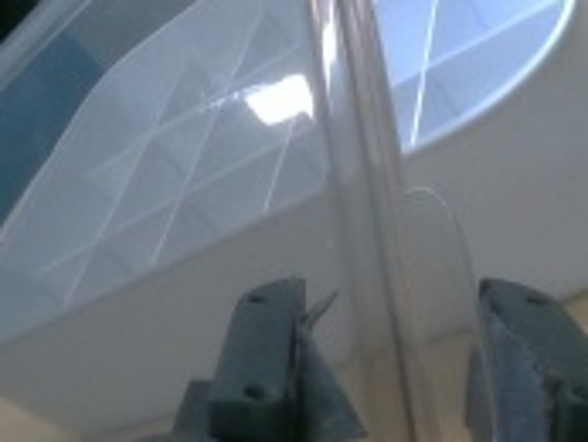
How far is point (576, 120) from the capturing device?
18.9 centimetres

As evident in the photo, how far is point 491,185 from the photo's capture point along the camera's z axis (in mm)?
193

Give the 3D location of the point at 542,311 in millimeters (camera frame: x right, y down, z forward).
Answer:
(31, 11, 89)

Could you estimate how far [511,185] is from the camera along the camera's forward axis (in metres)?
0.193

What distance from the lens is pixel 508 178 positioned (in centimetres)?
19.1

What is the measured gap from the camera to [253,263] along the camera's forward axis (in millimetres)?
199

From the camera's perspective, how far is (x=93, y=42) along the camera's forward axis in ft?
0.745

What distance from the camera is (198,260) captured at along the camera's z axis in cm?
21.4

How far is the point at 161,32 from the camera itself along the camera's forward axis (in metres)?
0.219

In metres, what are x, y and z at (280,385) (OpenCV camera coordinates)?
(-0.001, 0.017, 0.076)

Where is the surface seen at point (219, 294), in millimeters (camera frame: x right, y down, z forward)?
(-21, 21, 208)

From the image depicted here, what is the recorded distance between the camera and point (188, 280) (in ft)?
0.707
